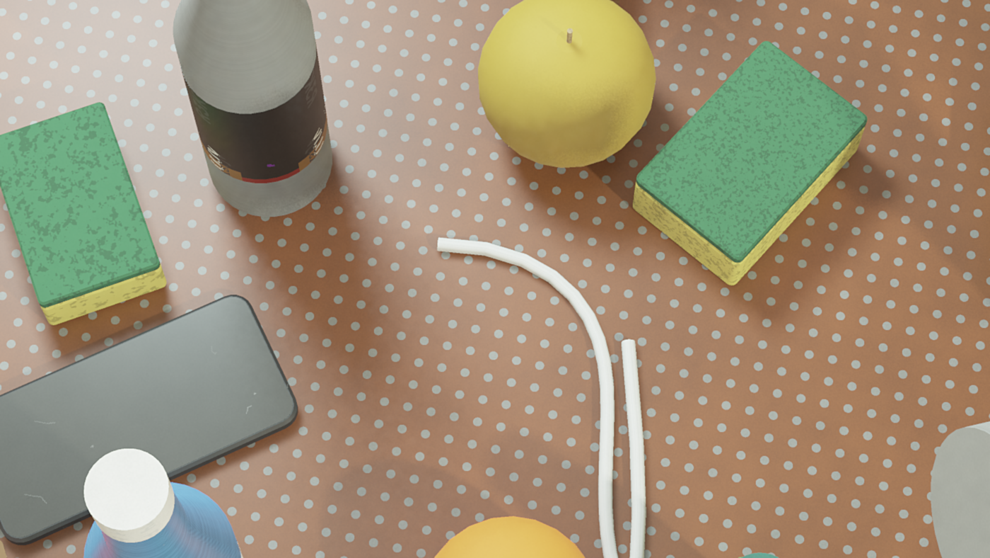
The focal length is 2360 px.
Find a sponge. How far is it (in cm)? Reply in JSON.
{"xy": [748, 162], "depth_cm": 110.1}
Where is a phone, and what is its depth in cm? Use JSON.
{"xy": [140, 401], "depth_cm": 108.6}
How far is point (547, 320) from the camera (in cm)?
111.0
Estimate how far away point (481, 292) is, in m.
1.115
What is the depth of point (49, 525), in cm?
106.5
